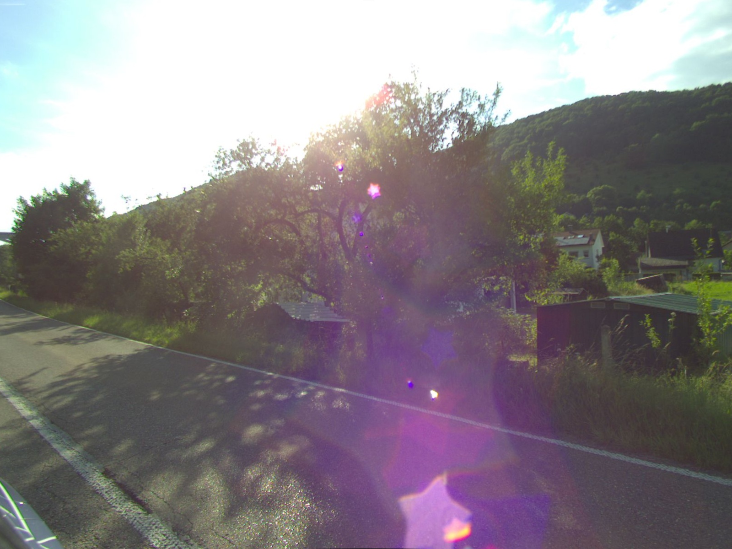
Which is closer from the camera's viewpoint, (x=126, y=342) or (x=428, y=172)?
(x=428, y=172)

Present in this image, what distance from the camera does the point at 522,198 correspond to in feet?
25.1

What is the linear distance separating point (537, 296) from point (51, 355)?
9.43 m

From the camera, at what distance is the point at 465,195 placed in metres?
7.50

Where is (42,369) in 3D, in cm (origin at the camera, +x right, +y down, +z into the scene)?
(-543, 155, 775)

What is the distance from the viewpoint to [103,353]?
9399 mm

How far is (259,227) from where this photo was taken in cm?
1577

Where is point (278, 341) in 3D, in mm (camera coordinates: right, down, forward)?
(-2146, 1602, 11317)

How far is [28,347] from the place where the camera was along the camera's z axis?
1045 cm

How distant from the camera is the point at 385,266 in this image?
9.48 meters

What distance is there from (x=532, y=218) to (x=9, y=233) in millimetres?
36955

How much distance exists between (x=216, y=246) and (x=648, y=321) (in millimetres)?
10110

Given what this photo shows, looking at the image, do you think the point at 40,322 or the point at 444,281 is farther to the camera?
the point at 40,322

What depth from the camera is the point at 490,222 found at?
7189 millimetres

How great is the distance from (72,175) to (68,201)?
204 centimetres

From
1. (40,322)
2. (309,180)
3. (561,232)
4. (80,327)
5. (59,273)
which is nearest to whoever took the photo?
(561,232)

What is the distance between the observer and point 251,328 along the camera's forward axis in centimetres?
1256

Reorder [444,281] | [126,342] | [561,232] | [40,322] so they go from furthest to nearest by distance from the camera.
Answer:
[40,322], [126,342], [561,232], [444,281]

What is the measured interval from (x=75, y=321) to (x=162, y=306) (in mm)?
2816

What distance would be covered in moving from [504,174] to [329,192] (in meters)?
6.71

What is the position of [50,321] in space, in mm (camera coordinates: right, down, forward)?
(-12198, 1755, 17835)

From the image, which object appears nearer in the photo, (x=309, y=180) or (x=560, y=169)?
(x=560, y=169)

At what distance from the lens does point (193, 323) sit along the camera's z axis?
16241mm
